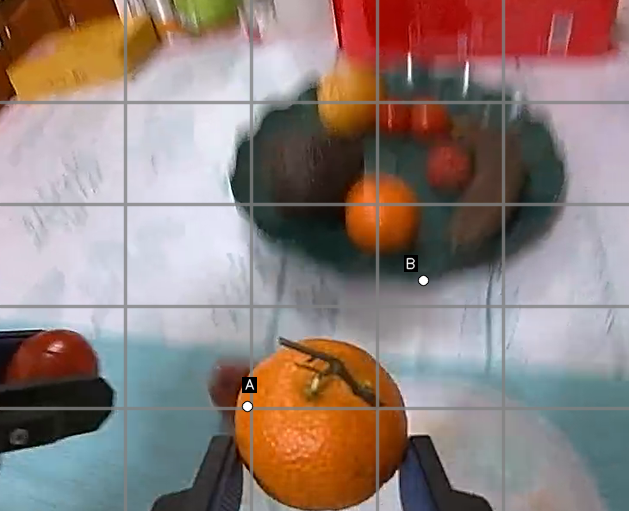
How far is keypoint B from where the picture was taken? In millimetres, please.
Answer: 318 mm
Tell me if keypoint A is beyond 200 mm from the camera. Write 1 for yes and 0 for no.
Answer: 0
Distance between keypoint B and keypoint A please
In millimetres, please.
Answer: 217 mm
